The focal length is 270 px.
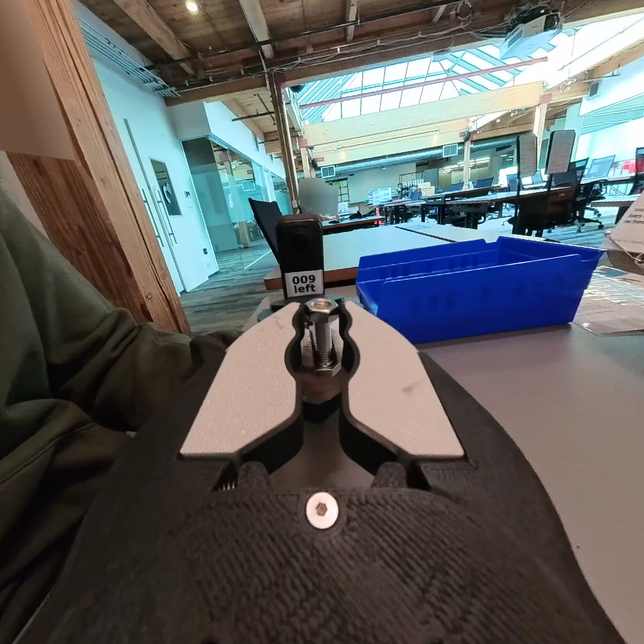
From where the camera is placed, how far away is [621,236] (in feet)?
1.016

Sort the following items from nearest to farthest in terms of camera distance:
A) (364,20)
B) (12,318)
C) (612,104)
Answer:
(12,318) → (364,20) → (612,104)

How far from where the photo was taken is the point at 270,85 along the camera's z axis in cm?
427.9

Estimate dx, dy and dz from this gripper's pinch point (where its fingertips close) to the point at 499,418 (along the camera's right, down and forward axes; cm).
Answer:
(16.5, 9.7, 10.6)

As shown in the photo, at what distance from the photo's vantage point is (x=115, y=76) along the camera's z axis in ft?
11.173

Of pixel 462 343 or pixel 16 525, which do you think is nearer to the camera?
pixel 16 525

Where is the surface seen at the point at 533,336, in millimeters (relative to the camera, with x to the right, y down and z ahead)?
(290, 20, 370)

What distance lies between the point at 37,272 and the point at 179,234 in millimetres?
4795

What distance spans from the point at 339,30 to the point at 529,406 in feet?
18.629

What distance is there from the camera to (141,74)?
3.664 m

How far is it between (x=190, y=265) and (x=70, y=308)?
15.899 ft

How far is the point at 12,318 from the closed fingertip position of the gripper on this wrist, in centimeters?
28.6

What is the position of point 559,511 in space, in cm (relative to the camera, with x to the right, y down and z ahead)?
(15.3, 12.2, 17.4)

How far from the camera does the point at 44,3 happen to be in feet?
1.834

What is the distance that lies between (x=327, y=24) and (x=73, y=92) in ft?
16.737

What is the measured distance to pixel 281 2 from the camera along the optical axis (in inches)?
135.50

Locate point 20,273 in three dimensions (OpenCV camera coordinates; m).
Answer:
(-0.309, -0.049, 0.278)

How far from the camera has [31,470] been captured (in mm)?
208

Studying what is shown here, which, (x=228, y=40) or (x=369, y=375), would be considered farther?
(x=228, y=40)

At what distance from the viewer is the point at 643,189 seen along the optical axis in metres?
2.878

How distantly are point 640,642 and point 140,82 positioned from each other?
582.3 centimetres

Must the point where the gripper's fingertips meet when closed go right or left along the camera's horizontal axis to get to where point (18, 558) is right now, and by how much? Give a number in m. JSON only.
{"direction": "left", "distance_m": 0.224}

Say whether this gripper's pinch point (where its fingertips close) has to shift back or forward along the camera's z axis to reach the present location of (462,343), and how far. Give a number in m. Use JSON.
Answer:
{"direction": "forward", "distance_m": 0.236}

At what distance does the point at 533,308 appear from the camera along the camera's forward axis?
370 mm

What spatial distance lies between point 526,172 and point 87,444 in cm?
318.2

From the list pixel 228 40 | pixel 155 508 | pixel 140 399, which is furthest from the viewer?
pixel 228 40

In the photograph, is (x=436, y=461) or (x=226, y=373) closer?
(x=436, y=461)
